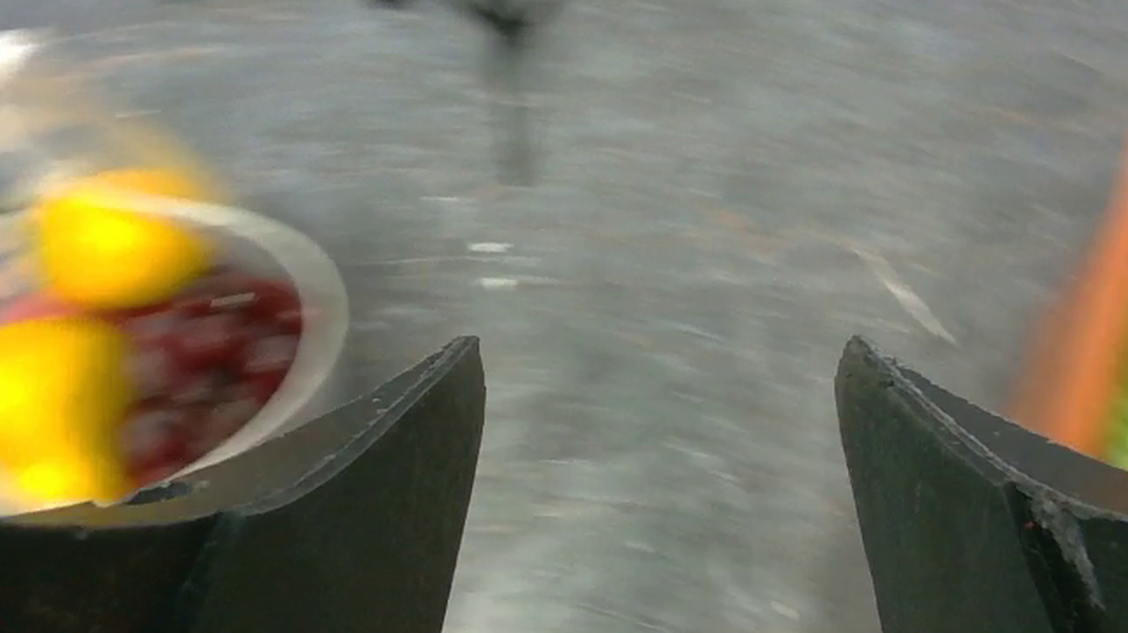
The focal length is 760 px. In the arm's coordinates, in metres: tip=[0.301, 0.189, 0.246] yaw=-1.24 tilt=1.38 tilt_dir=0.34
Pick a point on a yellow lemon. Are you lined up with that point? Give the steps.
Yellow lemon: pixel (118, 254)
Where the gripper would land if lowered straight down: (697, 535)
Gap right in the image ~ -0.253 m
Gap up in the image ~ 0.107 m
Image right, in the arm's axes = (cos(yaw), sin(yaw)) = (cos(-1.24), sin(-1.24)) = (0.325, -0.946)
Image up, in the arm's axes = (-sin(yaw), cos(yaw)) = (0.946, 0.325)
Move = gap right * image right + gap up * image up = -0.253 * (0.325, -0.946) + 0.107 * (0.946, 0.325) = (0.019, 0.274) m
Target = tip + move = (0.301, 0.189) + (0.019, 0.274) = (0.320, 0.463) m
Distance to move = sqrt(0.019**2 + 0.274**2) = 0.275 m
Lined up (within 0.02 m)? 0.275 >= 0.02, so no
